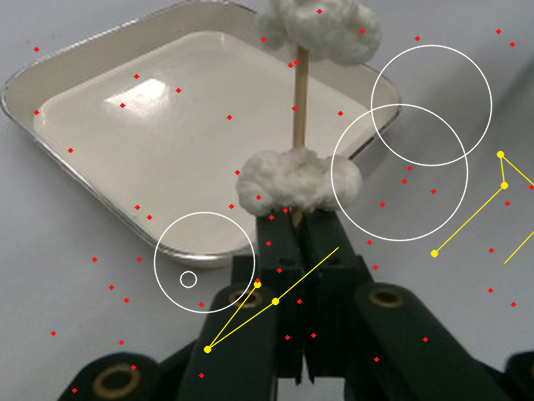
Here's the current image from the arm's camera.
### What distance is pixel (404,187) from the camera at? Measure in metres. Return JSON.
{"value_m": 0.193}

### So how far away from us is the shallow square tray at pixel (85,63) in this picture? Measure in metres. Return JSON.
{"value_m": 0.215}

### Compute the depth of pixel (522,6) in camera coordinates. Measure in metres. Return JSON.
{"value_m": 0.332}

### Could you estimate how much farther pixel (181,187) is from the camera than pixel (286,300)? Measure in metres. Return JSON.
{"value_m": 0.100}

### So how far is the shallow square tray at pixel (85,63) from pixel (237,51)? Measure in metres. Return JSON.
{"value_m": 0.088}

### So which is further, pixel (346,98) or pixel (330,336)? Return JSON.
{"value": "pixel (346,98)"}

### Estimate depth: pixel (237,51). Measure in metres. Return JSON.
{"value_m": 0.251}

